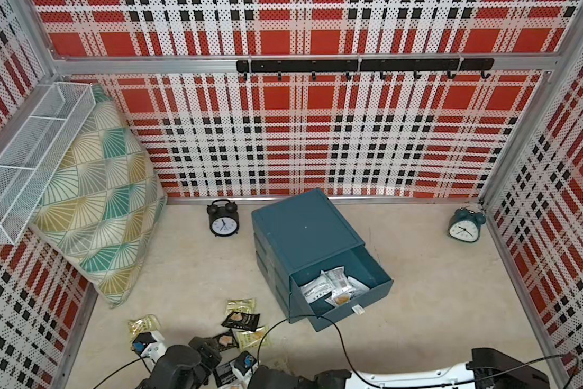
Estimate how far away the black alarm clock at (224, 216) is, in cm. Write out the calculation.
Physical size ≈ 11.8 cm
Opposite edges: (224, 197), (224, 236)
Size in the image = 236 - 197 = 39 px
Focal length ≈ 390 px
Depth = focal length · physical size / size in the image = 390 · 11.8 / 39 = 118.0 cm
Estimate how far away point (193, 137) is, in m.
1.124
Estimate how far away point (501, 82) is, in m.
0.980
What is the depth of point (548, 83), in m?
0.943
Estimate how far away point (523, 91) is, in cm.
100.0
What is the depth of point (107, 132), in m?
0.930
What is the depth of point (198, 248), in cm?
112.6
